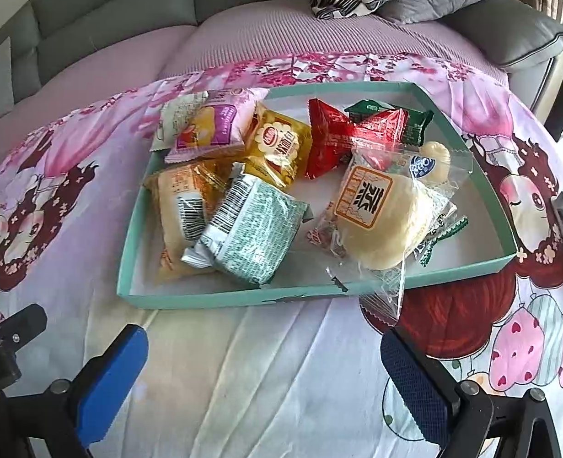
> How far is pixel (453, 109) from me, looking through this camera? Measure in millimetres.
289
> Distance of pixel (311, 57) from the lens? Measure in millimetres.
386
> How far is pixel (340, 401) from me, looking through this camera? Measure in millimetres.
145
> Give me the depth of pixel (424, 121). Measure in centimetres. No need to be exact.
21
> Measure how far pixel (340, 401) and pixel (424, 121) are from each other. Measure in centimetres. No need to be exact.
22
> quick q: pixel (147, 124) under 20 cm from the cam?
no
